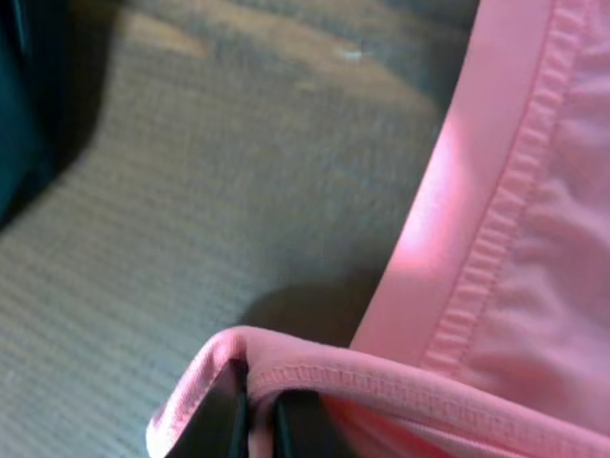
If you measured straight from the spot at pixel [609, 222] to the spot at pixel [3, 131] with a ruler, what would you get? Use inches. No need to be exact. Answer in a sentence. Measured in 3D, the distance from the spot at pixel [609, 222] to the spot at pixel [3, 131] is 5 inches.
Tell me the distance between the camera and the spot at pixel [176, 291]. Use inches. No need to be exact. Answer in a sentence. The range from the camera to the spot at pixel [176, 291] is 4 inches.
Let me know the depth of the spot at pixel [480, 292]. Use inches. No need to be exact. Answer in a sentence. The distance from the camera to the spot at pixel [480, 292] is 4 inches.
